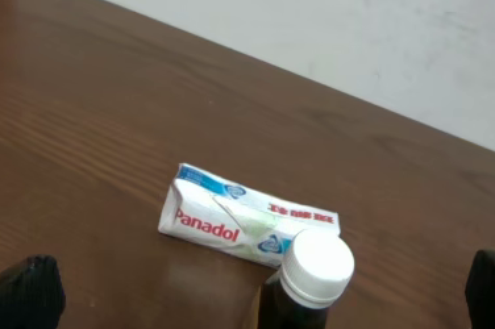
Operator: Teleop check — nudging the hand 10 cm forward, would it still be short of the white cap?
(A) No
(B) Yes
Robot: A
Operator: Is the white cap further left than the gripper is?
(A) Yes
(B) No
Robot: B
